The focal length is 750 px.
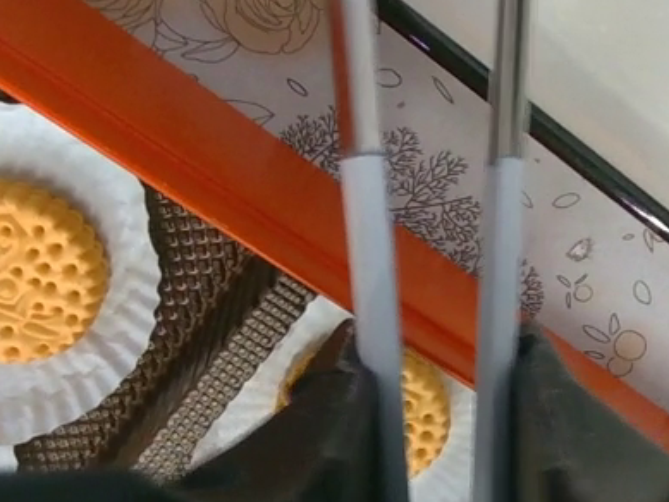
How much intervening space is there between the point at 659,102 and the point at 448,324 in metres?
0.08

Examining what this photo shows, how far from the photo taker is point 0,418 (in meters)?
0.22

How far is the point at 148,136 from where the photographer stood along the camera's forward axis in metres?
0.14

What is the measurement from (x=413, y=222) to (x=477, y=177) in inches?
0.83

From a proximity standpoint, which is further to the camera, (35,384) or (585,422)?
(35,384)

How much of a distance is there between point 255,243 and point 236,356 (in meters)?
0.04

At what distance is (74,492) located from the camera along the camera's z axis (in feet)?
0.14

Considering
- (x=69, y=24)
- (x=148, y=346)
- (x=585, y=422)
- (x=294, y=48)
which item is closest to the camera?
(x=585, y=422)

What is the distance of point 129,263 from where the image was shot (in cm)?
20.0

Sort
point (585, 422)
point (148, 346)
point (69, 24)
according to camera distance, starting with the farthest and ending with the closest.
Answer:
point (148, 346)
point (69, 24)
point (585, 422)

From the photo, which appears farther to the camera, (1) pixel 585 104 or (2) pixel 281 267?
(1) pixel 585 104

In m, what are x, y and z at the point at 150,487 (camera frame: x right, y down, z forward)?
(-0.010, 0.014, 0.045)

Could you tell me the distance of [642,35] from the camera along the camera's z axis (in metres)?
0.18

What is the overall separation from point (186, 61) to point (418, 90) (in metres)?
0.06

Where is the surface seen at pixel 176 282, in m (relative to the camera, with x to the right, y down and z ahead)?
(-0.041, 0.008, 0.205)

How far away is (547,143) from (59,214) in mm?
123

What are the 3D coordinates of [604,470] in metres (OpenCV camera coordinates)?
(0.027, 0.022, 0.071)

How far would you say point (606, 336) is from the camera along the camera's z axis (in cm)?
21.4

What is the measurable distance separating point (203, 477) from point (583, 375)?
0.182 ft

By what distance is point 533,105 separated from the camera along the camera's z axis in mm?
184

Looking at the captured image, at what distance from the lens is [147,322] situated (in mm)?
203

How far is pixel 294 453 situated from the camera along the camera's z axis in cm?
8.5
